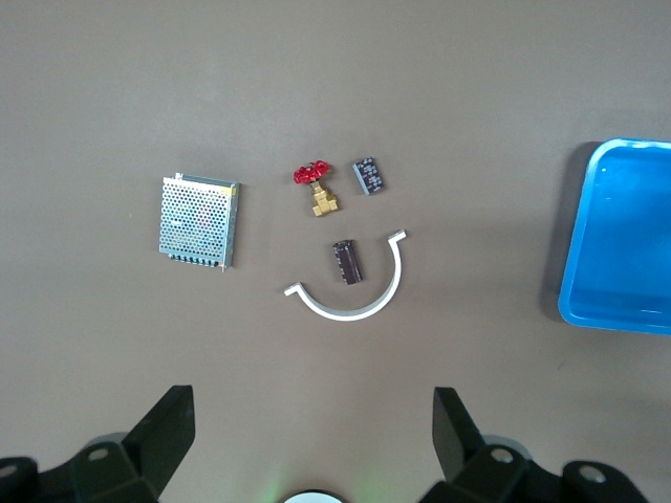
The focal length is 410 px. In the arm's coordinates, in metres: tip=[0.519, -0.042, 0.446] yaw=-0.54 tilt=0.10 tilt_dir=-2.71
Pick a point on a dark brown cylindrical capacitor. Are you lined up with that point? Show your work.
Dark brown cylindrical capacitor: pixel (343, 248)
Spot straight below the gripper: (348, 248)
Error right in the image ≈ -0.008 m
Error up in the image ≈ -0.001 m
Image right, in the arm's axes = (cos(yaw), sin(yaw)) = (cos(-0.54), sin(-0.54)) = (0.858, -0.514)
Image up, in the arm's axes = (-sin(yaw), cos(yaw)) = (0.514, 0.858)
Move = error right · image right + error up · image up = -0.008 · (0.858, -0.514) + (-0.001) · (0.514, 0.858) = (-0.007, 0.003) m
New position = tip + move = (0.519, -0.042) + (-0.007, 0.003) = (0.512, -0.039) m
Distance to move = √((-0.007)² + 0.003²) = 0.008 m
Lined up (within 0.02 m)? 0.008 < 0.02, so yes
